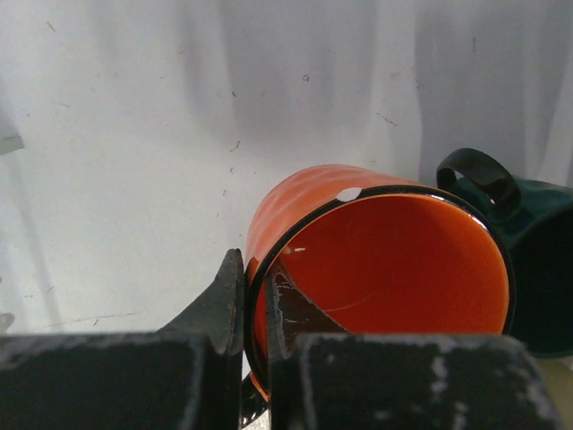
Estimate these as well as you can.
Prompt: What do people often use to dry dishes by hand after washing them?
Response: A dish towel.

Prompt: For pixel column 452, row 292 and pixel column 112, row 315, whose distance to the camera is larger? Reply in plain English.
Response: Pixel column 112, row 315, by depth.

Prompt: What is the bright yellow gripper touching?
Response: The gripper is black or dark grey, not yellow.

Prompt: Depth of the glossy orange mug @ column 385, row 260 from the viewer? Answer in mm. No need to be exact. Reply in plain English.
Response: That's 180 mm.

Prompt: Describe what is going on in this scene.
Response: A dark gripper is at an orange mug with a black rim, with one finger reaching inside it. A dark green mug sits beside it on the right, and the pale surface behind them has small dark marks and scuffs.

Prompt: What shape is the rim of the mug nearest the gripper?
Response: The rim is round, appearing as an oval from this angle.

